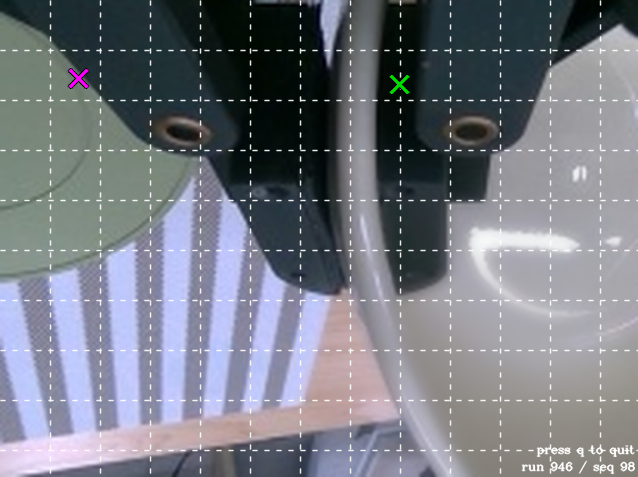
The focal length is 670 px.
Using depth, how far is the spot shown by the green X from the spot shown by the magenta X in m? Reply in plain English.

I'd say 0.181 metres.

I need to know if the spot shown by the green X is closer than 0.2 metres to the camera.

Yes.

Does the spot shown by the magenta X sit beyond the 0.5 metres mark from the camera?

No.

